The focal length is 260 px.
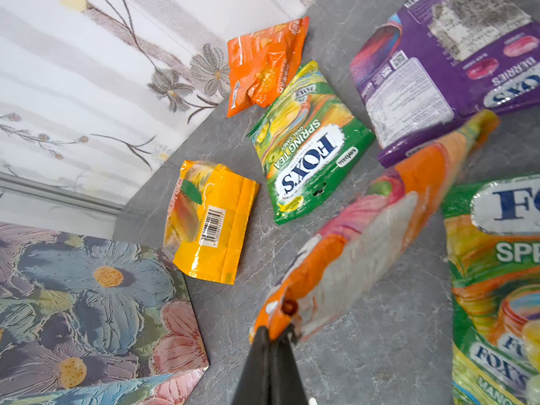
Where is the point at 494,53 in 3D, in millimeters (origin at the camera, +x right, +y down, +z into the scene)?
(160, -99, 183)

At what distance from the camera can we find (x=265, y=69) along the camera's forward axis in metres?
0.379

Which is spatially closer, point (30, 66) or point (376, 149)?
point (376, 149)

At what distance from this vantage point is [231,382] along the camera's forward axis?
0.307m

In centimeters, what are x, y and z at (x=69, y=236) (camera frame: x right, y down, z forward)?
(-28.2, 4.4, 35.7)

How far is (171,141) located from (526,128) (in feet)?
2.149

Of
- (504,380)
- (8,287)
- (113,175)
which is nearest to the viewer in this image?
(504,380)

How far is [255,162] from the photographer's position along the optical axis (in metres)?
0.392

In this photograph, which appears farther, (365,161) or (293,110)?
(293,110)

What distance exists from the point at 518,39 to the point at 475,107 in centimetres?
4.8

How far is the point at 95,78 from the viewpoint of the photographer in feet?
1.656

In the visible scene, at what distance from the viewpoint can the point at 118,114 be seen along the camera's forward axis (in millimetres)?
579

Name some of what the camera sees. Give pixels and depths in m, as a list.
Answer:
- green-yellow packet (535, 298): 0.139 m
- paper bag (26, 314): 0.250 m

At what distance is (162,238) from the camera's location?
21.58 inches

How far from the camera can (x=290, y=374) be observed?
0.075 meters

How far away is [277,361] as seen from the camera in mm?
78

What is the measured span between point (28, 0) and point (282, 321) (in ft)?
1.951

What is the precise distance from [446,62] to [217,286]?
0.348m
